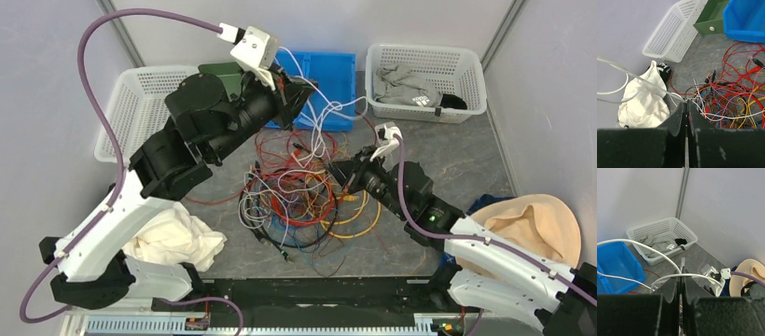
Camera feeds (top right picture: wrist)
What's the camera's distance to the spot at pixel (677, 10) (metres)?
0.775 m
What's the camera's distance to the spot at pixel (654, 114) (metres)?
0.505 m
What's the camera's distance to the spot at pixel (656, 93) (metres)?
0.598 m
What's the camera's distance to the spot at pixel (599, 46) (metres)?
0.638 m
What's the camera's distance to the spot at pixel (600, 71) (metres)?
0.669 m
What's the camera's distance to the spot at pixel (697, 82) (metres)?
0.510 m
